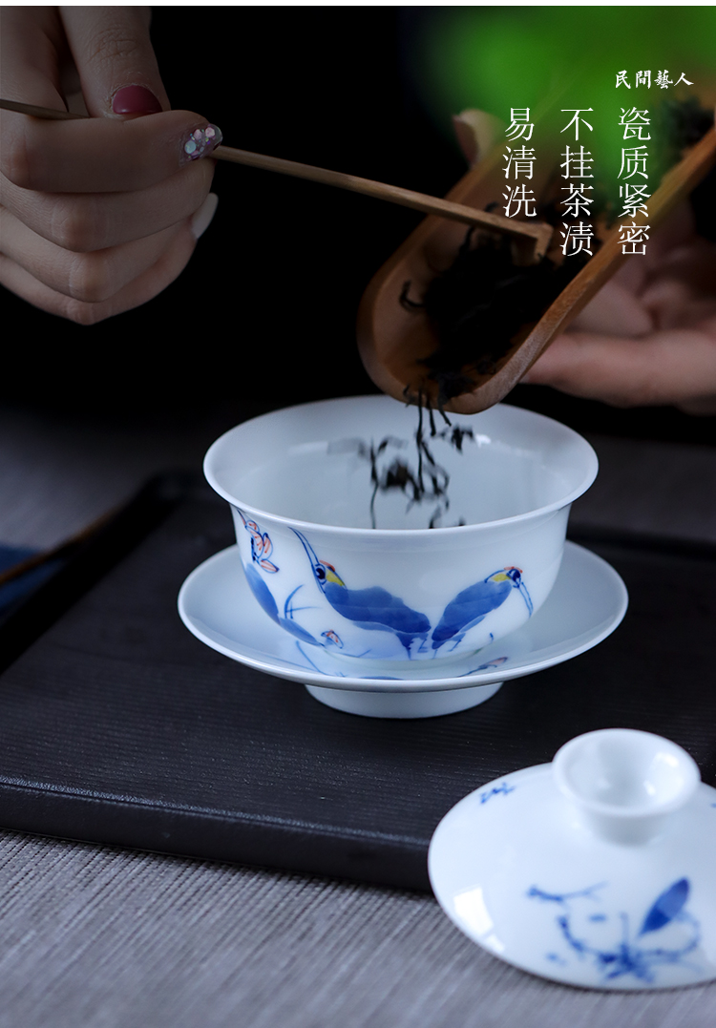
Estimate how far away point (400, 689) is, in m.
0.713
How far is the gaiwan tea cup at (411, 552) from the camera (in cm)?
70.8
